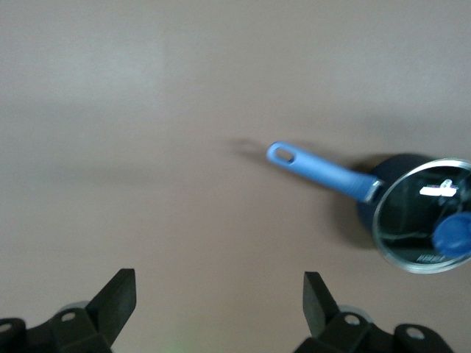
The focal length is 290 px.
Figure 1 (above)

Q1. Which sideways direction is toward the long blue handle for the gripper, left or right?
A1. right

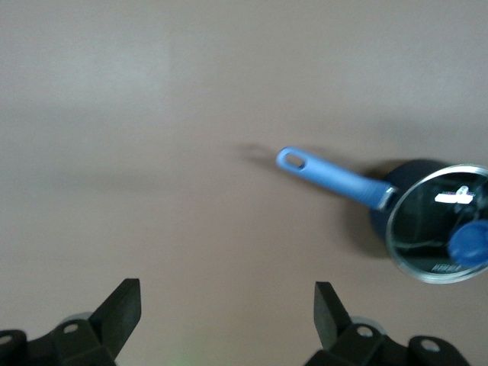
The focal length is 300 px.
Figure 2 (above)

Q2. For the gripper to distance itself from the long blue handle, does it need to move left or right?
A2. left

